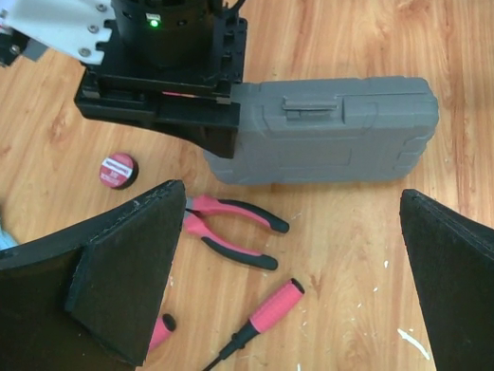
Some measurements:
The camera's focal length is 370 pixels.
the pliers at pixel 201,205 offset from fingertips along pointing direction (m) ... 0.119
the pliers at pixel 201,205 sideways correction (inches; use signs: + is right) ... -3.8
